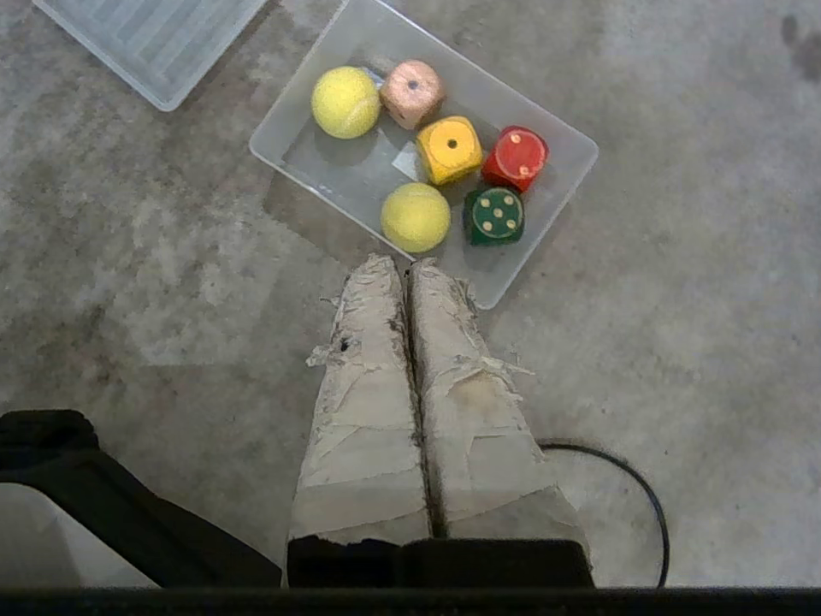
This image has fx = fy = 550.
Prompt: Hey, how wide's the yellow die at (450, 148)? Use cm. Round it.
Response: Roughly 5 centimeters

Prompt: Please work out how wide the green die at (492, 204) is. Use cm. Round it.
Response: Roughly 5 centimeters

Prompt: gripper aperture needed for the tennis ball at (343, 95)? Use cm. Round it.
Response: Roughly 6 centimeters

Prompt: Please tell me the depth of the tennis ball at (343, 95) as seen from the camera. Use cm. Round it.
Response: Roughly 50 centimeters

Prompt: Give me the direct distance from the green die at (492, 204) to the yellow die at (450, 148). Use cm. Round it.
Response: Roughly 6 centimeters

